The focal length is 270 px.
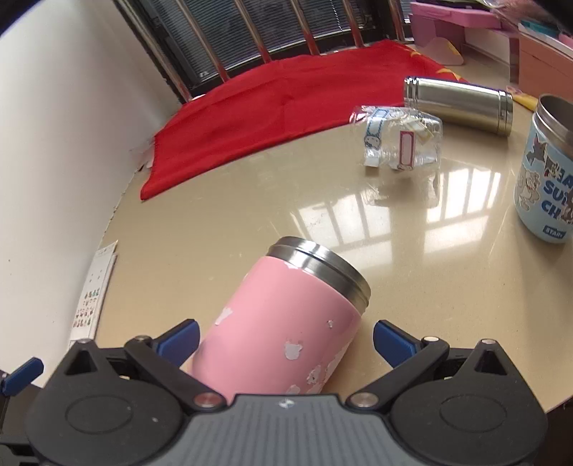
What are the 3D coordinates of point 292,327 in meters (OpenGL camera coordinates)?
(0.002, -0.030, -0.116)

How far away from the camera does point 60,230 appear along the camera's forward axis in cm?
35.1

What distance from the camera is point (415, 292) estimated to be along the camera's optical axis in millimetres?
193

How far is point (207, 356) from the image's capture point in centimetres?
12.0

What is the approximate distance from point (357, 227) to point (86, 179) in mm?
538

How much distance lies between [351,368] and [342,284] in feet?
0.304

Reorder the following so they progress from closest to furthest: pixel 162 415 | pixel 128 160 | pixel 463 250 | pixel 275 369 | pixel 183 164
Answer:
pixel 162 415, pixel 275 369, pixel 463 250, pixel 183 164, pixel 128 160

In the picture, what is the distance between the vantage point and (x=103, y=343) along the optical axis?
0.290 metres

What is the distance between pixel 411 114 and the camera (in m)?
0.216

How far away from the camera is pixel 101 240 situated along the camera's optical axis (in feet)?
1.471

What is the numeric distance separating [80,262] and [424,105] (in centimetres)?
61.1

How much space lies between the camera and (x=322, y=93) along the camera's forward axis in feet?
1.344

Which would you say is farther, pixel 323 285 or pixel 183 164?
pixel 183 164

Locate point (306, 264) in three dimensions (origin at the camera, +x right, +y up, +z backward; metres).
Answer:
(0.008, -0.002, -0.124)

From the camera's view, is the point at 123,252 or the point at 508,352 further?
the point at 123,252

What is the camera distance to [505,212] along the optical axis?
19.0cm

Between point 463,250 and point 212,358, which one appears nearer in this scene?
point 212,358

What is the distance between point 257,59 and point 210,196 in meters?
0.522

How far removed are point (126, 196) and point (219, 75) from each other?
1.461 feet

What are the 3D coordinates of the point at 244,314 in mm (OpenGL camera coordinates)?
(-20, -26, -122)

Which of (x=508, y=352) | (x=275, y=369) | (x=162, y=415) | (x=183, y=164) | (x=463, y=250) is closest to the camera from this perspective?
(x=162, y=415)

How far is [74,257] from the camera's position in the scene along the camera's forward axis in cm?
37.6

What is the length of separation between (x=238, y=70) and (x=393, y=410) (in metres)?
0.822
